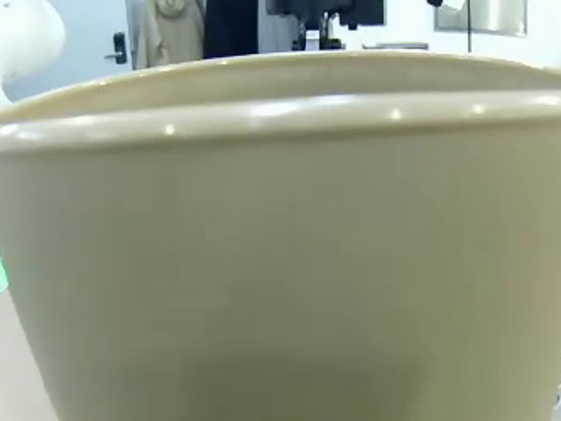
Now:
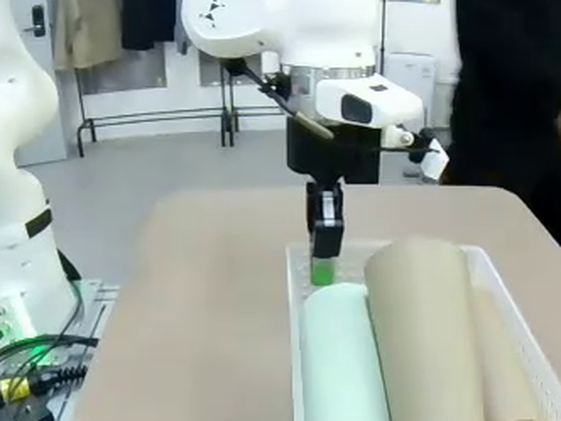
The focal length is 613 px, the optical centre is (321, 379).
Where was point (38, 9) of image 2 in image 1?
[119, 36]
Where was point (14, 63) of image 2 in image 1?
out of view
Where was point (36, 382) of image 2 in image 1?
hidden
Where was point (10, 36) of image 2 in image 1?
out of view
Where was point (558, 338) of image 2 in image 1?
out of view
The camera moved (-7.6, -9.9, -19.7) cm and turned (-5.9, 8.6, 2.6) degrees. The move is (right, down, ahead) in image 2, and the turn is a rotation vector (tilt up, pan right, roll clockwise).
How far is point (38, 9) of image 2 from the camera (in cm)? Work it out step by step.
In image 1: (119, 36)
Lens distortion: too large to triangulate
Depth by eye ≈ 288.3 cm
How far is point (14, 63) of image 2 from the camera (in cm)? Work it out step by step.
In image 1: out of view, so can't triangulate
Depth by eye ≈ 65.3 cm
